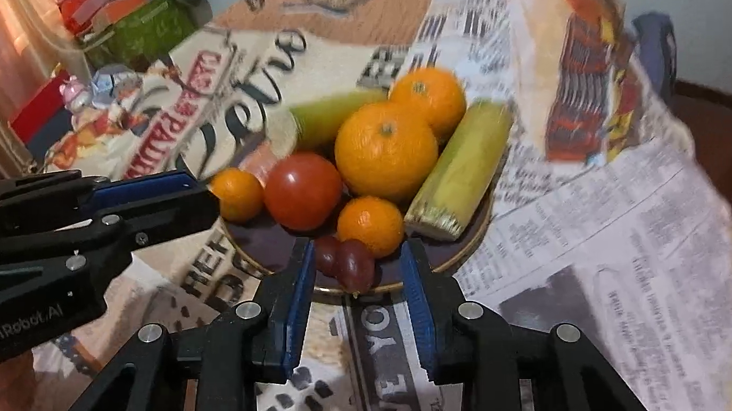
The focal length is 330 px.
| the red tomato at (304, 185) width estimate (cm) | 4.4 |
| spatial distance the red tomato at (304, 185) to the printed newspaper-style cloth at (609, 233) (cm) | 19.9 |
